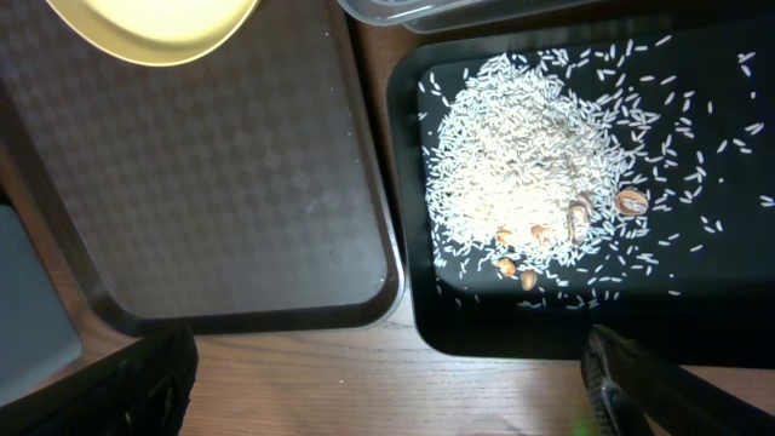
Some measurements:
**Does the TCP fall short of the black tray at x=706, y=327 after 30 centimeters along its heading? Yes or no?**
no

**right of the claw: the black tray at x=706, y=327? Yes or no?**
yes

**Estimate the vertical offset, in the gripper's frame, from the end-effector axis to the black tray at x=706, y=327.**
9.1 centimeters down

